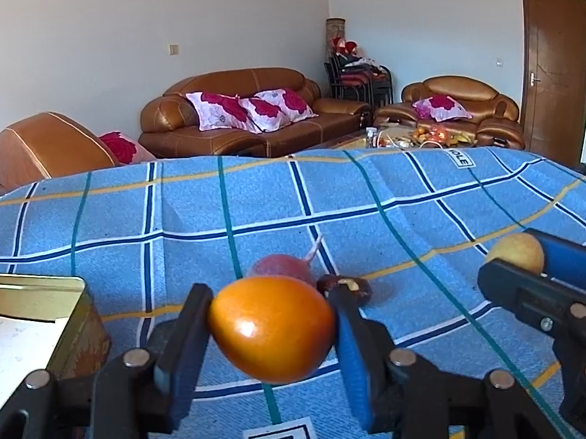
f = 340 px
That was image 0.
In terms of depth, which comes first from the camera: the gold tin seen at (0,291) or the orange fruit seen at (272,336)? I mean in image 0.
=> orange fruit
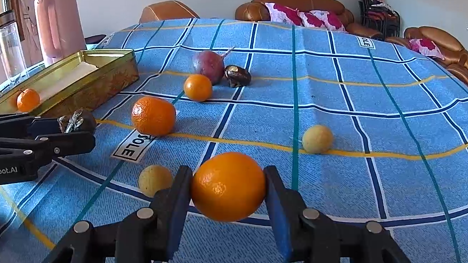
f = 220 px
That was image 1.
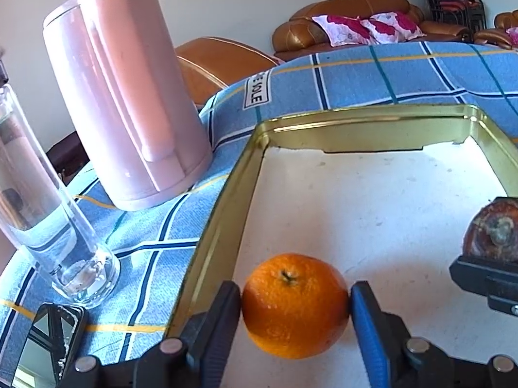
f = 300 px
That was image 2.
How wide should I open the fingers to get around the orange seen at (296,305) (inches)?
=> 1.6
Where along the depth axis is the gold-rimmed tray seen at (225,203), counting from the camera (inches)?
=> 7.2
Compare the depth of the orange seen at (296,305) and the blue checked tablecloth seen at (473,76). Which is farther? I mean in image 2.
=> blue checked tablecloth
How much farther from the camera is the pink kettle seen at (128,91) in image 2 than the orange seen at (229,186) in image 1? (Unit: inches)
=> 3.0
